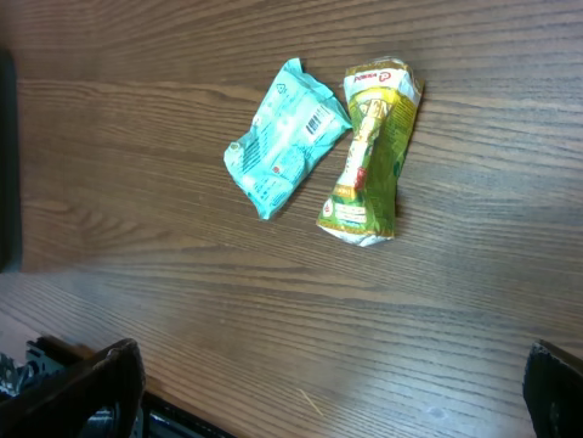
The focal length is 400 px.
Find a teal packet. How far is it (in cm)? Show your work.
Position in the image: (301, 122)
Endpoints: (239, 186), (325, 86)
Apparent size = sqrt((325 - 239)^2 + (186 - 86)^2) = 132 px
Real size: about 11.4 cm
Depth = focal length * real size / apparent size = 400 * 11.4 / 132 = 34.5 cm
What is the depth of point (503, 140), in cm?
29.3
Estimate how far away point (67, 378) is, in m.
0.071
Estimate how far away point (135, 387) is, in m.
0.092
